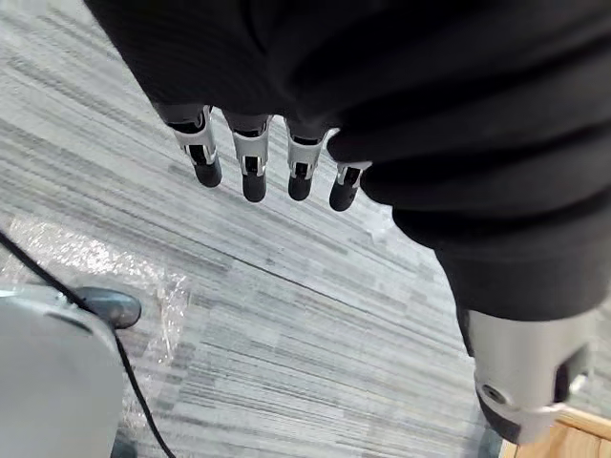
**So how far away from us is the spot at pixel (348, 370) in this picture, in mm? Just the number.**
706

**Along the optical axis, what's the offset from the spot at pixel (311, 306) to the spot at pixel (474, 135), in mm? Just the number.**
-626

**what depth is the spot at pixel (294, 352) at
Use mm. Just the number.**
649

